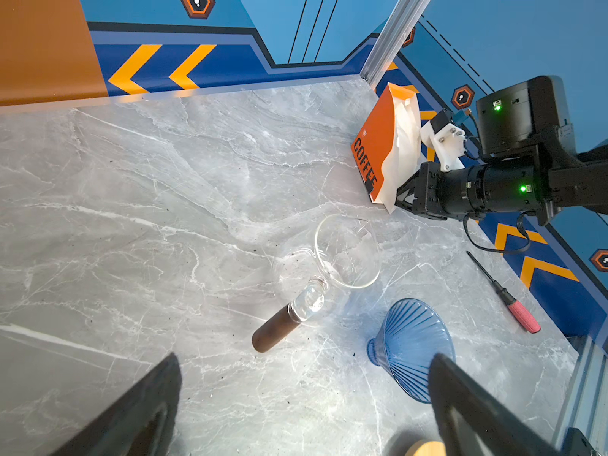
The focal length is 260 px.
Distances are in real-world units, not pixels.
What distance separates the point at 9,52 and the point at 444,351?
590mm

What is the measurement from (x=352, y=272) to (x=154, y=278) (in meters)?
0.255

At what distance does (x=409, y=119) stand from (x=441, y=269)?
245 millimetres

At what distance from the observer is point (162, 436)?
3.26 inches

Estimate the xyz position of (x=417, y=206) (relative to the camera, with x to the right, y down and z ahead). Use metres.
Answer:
(0.157, -0.029, 0.351)

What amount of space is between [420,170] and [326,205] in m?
0.147

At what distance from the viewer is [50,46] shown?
30.5 cm

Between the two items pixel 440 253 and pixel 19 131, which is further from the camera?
pixel 440 253

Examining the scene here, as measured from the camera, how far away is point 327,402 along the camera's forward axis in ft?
0.963

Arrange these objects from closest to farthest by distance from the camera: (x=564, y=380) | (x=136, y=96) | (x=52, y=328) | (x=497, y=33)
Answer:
1. (x=52, y=328)
2. (x=136, y=96)
3. (x=564, y=380)
4. (x=497, y=33)

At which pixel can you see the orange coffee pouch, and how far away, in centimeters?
(371,158), 44.1 centimeters

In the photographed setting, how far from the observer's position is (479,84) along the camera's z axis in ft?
1.701

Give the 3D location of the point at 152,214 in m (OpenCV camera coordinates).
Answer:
(-0.184, -0.016, 0.313)

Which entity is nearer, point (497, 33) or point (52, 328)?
point (52, 328)

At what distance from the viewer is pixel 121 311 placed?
261 mm

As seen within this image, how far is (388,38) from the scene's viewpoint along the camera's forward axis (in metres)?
0.601

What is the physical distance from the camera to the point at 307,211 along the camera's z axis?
39.7cm

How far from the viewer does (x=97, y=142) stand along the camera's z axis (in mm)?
327
